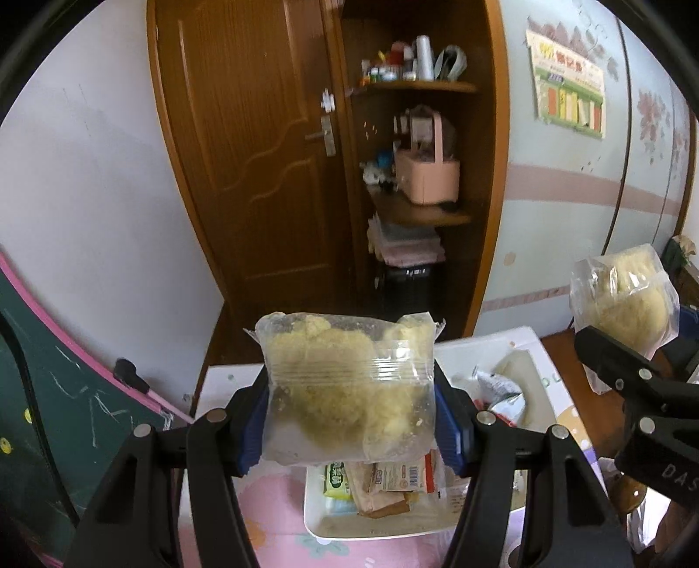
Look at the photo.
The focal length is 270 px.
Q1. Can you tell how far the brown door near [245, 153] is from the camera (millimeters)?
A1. That's 1087 millimeters.

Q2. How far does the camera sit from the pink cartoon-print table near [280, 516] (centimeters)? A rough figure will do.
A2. It's roughly 27 centimeters from the lens.

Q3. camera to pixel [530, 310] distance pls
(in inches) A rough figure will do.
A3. Roughly 40 inches from the viewpoint.

